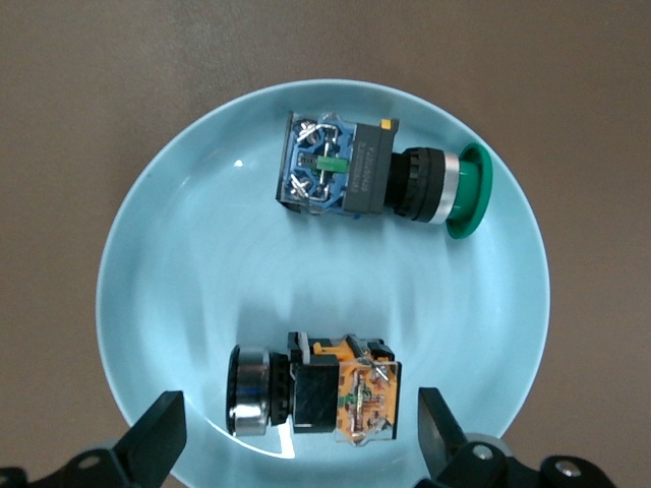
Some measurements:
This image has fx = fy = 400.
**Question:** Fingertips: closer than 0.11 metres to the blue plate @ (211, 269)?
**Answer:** Yep.

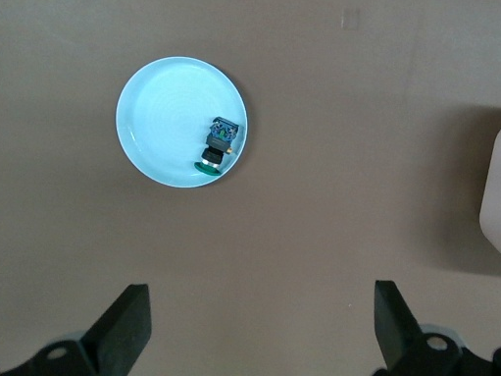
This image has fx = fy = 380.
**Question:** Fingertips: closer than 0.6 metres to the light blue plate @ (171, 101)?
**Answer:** Yep.

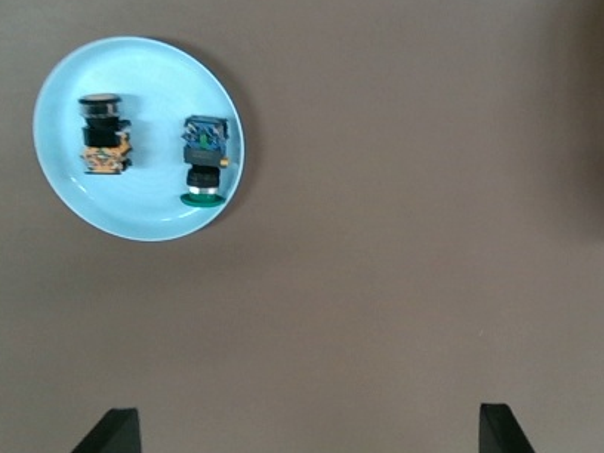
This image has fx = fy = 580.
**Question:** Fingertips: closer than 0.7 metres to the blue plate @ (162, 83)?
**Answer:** Yep.

